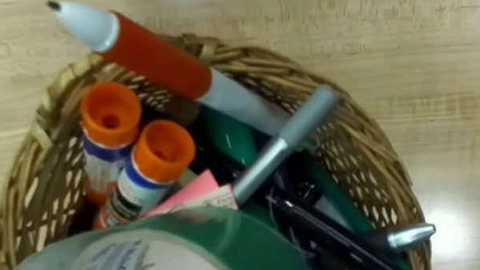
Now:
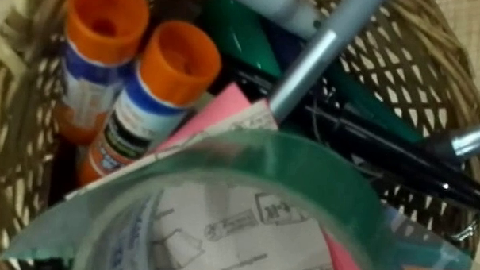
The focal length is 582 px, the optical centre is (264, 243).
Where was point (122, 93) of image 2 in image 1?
[123, 169]
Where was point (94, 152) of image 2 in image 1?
[103, 212]
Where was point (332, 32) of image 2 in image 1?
[282, 140]
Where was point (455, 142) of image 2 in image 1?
[391, 236]
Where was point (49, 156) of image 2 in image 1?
[72, 211]
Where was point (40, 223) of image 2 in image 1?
[38, 257]
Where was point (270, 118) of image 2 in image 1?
[232, 200]
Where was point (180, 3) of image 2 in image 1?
[182, 107]
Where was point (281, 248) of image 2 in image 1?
out of view
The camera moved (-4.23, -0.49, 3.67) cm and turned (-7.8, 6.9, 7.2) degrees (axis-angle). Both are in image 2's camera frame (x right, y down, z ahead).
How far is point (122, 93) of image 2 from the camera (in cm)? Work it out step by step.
In image 1: (123, 169)
Lens distortion: small
Corrected for the turn = (123, 169) rotated by (7.8, -6.9, -7.2) degrees = (27, 106)
Shift in x = 27 − 122 = -95 px
Pixels from centre = 27 − 264 = -237 px
Depth = (focal length × move right − pixels from centre × move ahead) ÷ shift = (582 × (-4.23) − (-237) × 3.67) ÷ (-95) = (-2461.86 − (-869.79)) ÷ (-95) = -1592.07 ÷ (-95) = 16.8 cm
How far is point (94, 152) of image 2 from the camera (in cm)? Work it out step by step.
In image 1: (103, 212)
Lens distortion: small
Corrected for the turn = (103, 212) rotated by (7.8, -6.9, -7.2) degrees = (14, 155)
Shift in x = 14 − 94 = -80 px
Pixels from centre = 14 − 264 = -250 px
Depth = (focal length × move right − pixels from centre × move ahead) ÷ shift = (582 × (-4.23) − (-250) × 3.67) ÷ (-80) = (-2461.86 − (-917.5)) ÷ (-80) = -1544.36 ÷ (-80) = 19.3 cm
